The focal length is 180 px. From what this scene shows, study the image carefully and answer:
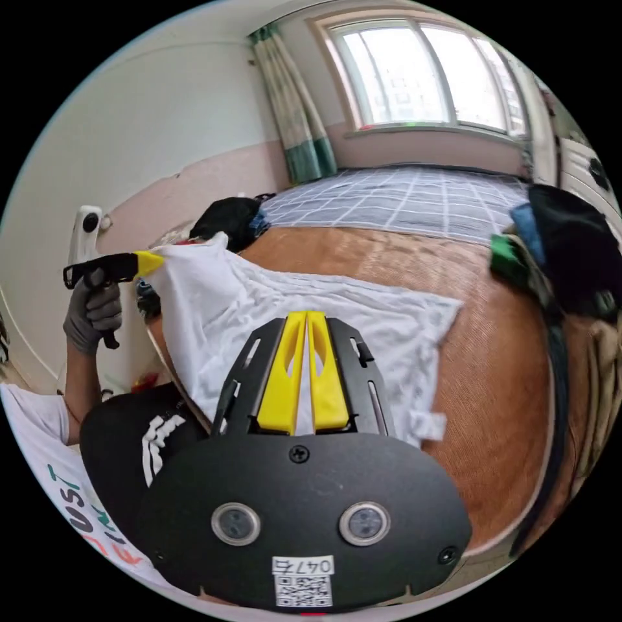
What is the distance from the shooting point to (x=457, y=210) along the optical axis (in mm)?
522

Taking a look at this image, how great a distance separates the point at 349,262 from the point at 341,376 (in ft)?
1.36

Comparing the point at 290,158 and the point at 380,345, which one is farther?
the point at 290,158

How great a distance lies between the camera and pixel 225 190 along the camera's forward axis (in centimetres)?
125.4

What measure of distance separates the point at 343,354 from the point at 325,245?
19.95 inches

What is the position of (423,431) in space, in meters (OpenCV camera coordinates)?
(0.130, 0.136, 0.167)

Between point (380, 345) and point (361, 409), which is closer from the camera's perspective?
point (361, 409)

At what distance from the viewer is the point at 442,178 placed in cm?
86.7

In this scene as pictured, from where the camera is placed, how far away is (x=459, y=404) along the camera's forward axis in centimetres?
18.0

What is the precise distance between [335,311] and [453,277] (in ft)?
0.90

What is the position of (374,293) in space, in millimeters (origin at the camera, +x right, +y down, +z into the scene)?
(123, -46, 354)

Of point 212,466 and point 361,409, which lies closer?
point 212,466

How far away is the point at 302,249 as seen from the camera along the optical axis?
1.820 feet

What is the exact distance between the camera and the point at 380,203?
699mm

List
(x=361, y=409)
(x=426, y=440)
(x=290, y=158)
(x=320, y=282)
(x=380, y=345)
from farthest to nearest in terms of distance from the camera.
(x=290, y=158) > (x=320, y=282) > (x=380, y=345) > (x=426, y=440) > (x=361, y=409)

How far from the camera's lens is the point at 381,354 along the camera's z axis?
0.26 meters

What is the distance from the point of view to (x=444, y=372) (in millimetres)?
217

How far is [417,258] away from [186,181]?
1.61 metres

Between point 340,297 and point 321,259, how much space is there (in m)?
0.17

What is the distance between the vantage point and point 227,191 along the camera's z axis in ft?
4.16

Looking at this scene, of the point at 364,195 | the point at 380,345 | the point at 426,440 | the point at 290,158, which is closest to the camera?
the point at 426,440

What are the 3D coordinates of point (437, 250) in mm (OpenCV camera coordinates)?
(325, -172, 397)

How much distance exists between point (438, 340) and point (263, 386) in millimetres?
279
